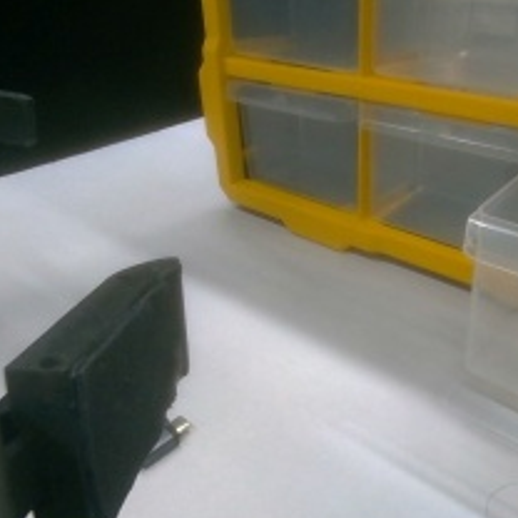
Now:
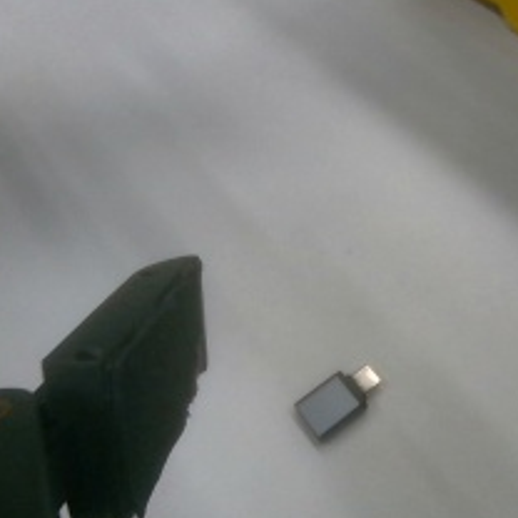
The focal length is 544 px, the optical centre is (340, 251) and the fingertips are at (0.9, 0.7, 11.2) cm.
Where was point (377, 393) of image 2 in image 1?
[187, 433]
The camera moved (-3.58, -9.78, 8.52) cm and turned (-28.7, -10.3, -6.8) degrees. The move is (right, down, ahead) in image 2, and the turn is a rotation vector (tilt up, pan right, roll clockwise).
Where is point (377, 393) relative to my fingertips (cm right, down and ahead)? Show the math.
Same point in image 1: (187, 433)
Lens distortion: small
Corrected for the turn = (187, 433) rotated by (28.7, 10.3, 6.8) degrees = (290, 139)
Shift in y = 139 - 393 = -254 px
Pixels from centre = 139 - 251 = -112 px
Depth = (focal length * move down - pixels from centre * move ahead) / shift = (544 * (-9.78) - (-112) * 8.52) / (-254) = (-5320.32 - (-954.24)) / (-254) = -4366.08 / (-254) = 17.2 cm
Right of the camera = (x - centre x) * depth / focal length = (377 - 340) * 17.2 / 544 = 1.2 cm
Down from the camera = (y - centre y) * depth / focal length = (393 - 251) * 17.2 / 544 = 4.5 cm
Offset = (right, down, depth) - fingertips = (1.2, 4.5, 17.2) - (0.9, 0.7, 11.2) = (0.3, 3.8, 6.0) cm
Between the fingers? no
